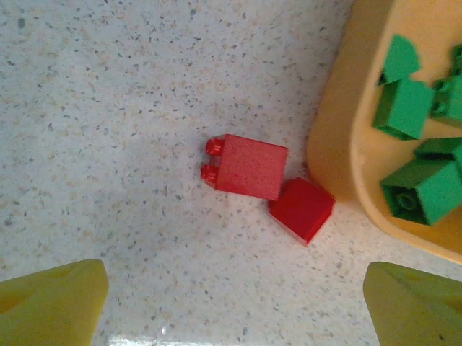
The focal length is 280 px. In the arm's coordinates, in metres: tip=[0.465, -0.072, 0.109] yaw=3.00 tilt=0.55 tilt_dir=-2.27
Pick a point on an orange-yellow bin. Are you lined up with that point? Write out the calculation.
Orange-yellow bin: at (339, 145)
Spot straight below the gripper: (191, 223)
Gap right in the image ≈ 0.071 m
Gap up in the image ≈ 0.048 m
Image right, in the arm's axes = (cos(yaw), sin(yaw)) = (cos(3.00), sin(3.00)) = (-0.990, 0.141)
Image up, in the arm's axes = (-sin(yaw), cos(yaw)) = (-0.141, -0.990)
Move = gap right × image right + gap up × image up = 0.071 × (-0.990, 0.141) + 0.048 × (-0.141, -0.990) = (-0.077, -0.038) m
Goal = tip + move = (0.465, -0.072) + (-0.077, -0.038) = (0.388, -0.110) m
Distance to move = √((-0.077)² + (-0.038)²) = 0.086 m
Lined up (within 0.02 m)? 0.086 ≥ 0.02, so no
